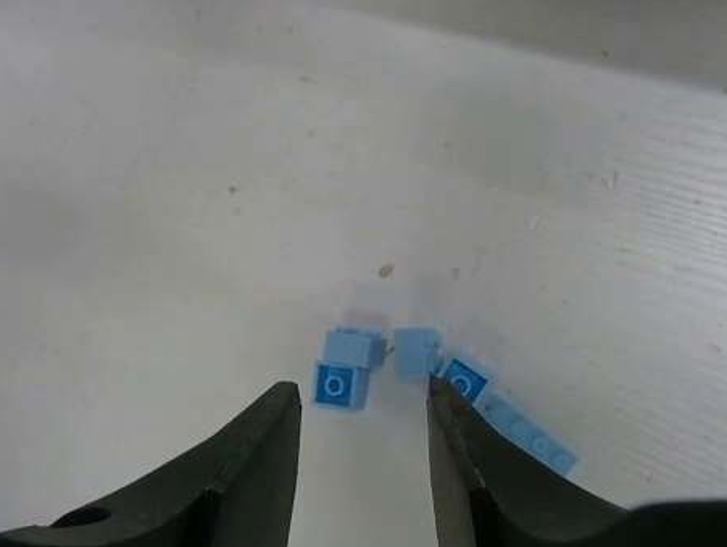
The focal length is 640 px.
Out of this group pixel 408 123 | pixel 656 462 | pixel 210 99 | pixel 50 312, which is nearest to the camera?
pixel 656 462

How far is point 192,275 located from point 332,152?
7.3 centimetres

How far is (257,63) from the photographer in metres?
0.247

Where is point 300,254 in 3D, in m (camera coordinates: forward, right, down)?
(0.234, -0.023, -0.007)

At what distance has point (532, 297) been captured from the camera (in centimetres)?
20.1

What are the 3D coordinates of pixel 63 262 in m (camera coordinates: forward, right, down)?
(0.276, -0.128, -0.005)

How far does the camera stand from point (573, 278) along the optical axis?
19.7 centimetres

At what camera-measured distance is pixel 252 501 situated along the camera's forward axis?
0.096 metres

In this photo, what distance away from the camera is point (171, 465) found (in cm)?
9.5

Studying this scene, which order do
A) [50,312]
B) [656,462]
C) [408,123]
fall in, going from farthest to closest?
[50,312] → [408,123] → [656,462]

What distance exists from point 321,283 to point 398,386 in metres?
0.046

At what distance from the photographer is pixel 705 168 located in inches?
7.30

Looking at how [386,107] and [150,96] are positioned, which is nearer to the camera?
[386,107]

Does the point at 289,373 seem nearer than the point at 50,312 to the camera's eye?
Yes

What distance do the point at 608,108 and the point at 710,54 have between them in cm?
3.2

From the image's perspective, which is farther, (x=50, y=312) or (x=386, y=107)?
(x=50, y=312)

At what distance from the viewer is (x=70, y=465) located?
26.6cm

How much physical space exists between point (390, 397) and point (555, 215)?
0.081 m

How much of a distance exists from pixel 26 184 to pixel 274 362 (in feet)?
0.483

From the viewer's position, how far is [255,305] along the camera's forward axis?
0.239 metres

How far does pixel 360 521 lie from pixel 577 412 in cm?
8.3

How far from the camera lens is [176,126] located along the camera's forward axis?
25.9 centimetres

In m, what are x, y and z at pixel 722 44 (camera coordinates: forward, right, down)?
(0.187, 0.106, -0.067)
